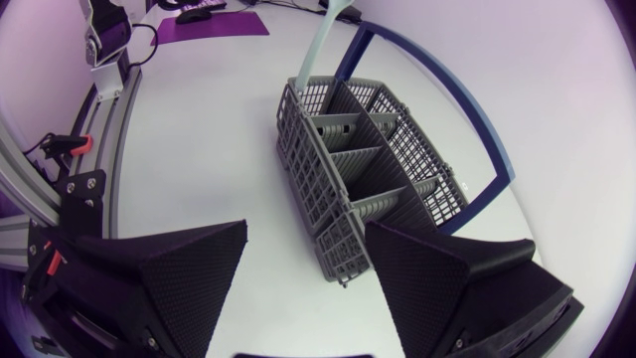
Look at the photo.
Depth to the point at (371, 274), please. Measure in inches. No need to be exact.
About 10 in.

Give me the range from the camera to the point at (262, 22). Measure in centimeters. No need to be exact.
About 63 cm.

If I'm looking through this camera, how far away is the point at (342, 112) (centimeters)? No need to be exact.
About 27 cm.

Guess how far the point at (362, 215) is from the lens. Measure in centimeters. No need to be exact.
About 19 cm.

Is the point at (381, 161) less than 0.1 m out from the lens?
No.

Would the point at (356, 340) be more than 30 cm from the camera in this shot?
No.

